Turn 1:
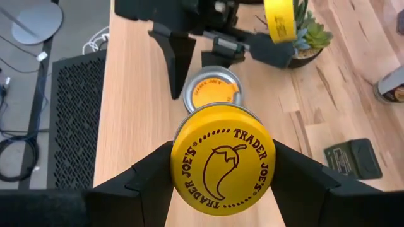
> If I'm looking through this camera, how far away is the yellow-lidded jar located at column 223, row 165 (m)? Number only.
0.087
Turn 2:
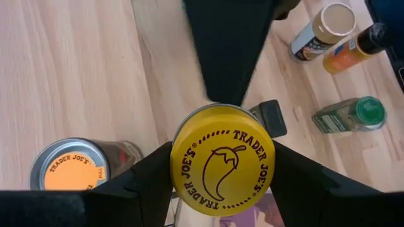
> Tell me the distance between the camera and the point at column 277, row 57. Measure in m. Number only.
0.419
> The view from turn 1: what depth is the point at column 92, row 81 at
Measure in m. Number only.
0.686
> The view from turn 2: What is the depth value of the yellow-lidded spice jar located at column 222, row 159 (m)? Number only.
0.084
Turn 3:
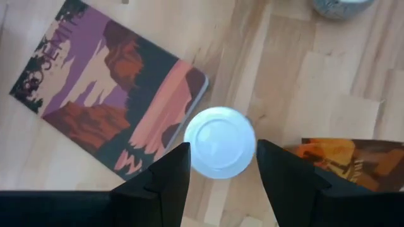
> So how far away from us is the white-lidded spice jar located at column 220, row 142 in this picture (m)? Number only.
0.128
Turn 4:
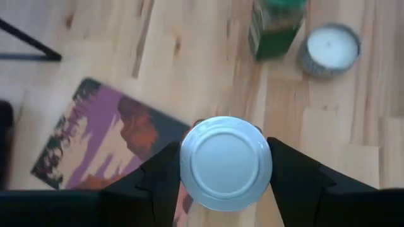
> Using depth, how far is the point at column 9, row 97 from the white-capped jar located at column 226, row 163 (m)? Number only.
0.379
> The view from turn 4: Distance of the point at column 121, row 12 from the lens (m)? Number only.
0.317
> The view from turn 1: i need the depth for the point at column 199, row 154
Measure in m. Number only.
0.085
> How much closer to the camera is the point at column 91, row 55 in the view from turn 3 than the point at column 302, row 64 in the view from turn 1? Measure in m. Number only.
0.152
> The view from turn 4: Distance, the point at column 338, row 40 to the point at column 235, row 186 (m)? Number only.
0.234
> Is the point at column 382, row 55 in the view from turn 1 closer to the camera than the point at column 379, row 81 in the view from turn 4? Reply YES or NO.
NO
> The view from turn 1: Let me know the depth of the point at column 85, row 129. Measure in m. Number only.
0.631
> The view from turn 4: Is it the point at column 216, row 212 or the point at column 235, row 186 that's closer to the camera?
point at column 235, row 186
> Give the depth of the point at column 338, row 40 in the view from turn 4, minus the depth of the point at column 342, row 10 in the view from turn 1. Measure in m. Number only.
-0.240
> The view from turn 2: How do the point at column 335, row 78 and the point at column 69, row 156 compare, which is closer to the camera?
point at column 69, row 156
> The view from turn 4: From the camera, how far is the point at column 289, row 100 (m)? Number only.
0.258
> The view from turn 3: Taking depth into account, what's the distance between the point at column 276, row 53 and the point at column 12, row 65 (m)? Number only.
0.344
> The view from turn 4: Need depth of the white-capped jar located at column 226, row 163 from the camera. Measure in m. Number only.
0.094
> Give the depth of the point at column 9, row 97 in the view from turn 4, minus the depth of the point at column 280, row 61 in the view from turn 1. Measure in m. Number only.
0.147
